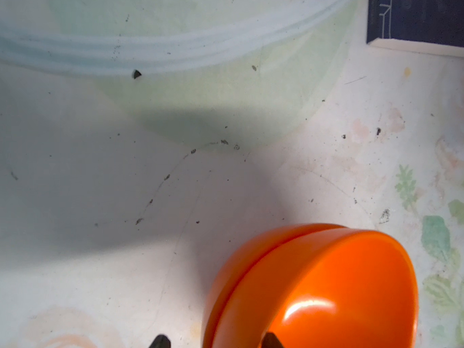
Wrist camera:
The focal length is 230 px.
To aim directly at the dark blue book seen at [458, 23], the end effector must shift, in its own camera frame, up.
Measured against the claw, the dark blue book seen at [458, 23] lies right.
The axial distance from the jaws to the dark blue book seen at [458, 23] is 5.8 in.
